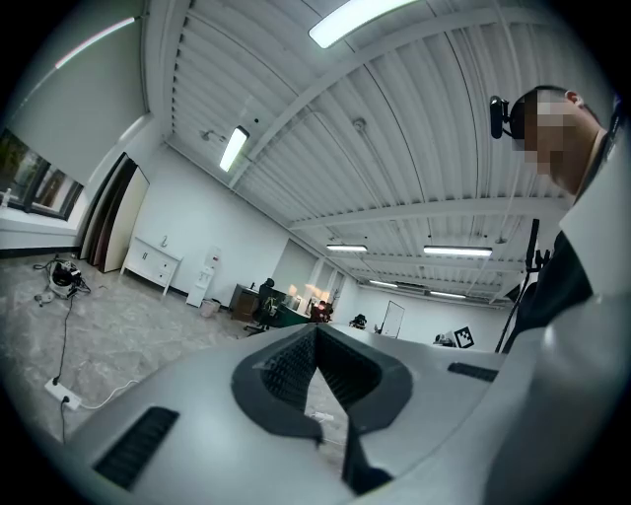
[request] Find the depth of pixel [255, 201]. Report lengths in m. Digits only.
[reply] 3.57
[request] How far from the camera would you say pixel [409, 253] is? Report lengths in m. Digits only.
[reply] 3.43
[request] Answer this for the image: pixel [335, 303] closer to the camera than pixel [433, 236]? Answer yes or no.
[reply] no
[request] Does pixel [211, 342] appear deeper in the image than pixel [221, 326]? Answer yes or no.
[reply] no
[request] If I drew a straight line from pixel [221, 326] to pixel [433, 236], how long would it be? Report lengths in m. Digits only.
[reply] 4.34
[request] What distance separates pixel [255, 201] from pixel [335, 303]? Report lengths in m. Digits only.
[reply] 4.31
